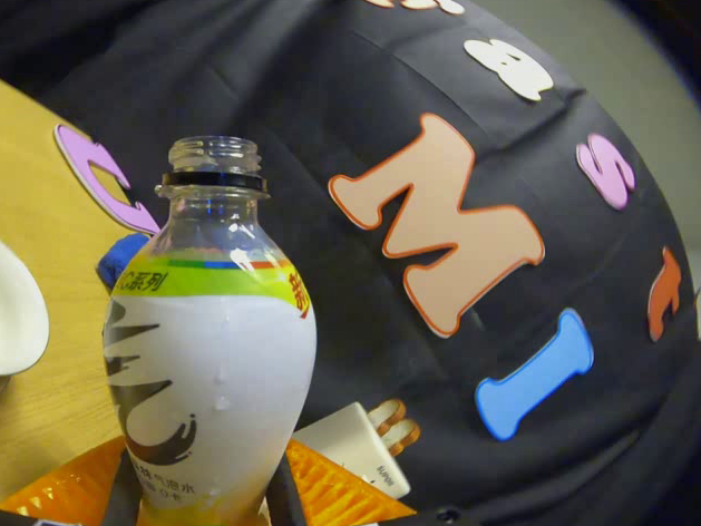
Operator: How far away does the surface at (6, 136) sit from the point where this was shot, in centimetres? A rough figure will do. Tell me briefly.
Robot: The distance between the lens and the surface at (6, 136) is 33 cm.
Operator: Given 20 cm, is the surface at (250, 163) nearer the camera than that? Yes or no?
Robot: Yes
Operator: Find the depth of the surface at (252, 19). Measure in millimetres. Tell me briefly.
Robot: In this image, the depth of the surface at (252, 19) is roughly 733 mm.
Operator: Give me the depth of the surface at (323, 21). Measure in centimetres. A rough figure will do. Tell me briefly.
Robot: The surface at (323, 21) appears at a camera distance of 76 cm.
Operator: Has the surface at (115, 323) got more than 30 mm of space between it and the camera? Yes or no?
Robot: Yes
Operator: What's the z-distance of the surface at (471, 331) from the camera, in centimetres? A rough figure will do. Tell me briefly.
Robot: The surface at (471, 331) sits 65 cm from the camera.
